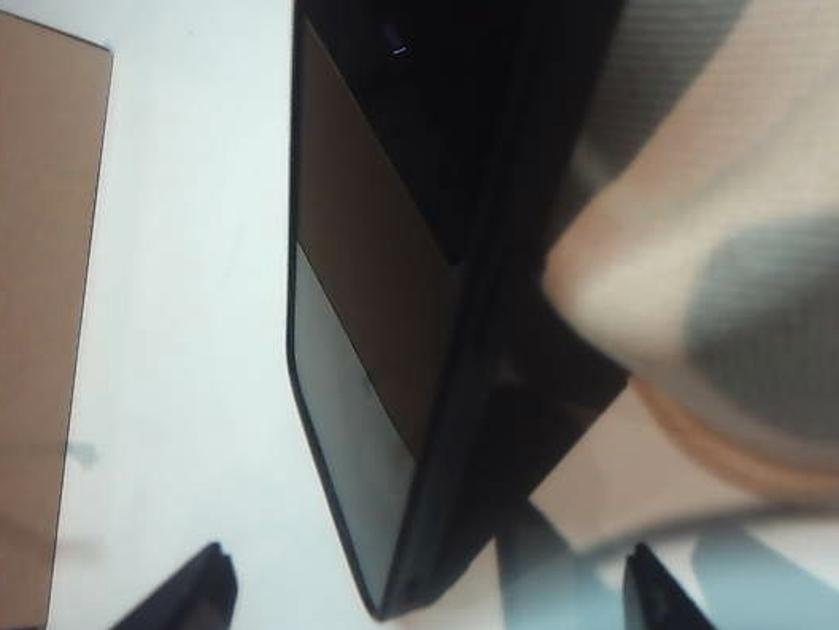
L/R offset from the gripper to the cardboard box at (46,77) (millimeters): left by 234
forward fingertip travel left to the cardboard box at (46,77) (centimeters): 31.5
